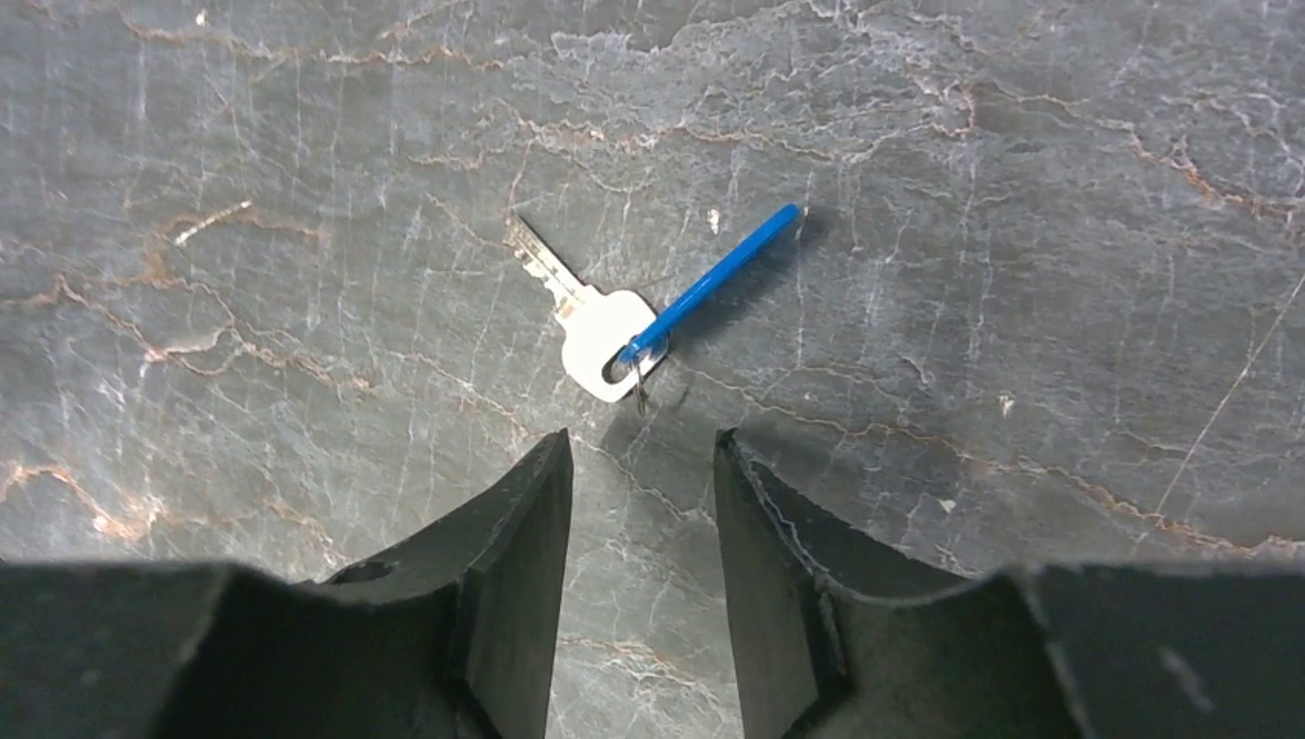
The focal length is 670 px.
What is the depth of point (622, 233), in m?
0.158
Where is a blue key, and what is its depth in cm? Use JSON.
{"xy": [750, 247], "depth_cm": 14.5}
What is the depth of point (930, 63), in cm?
13.4
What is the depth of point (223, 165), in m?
0.197
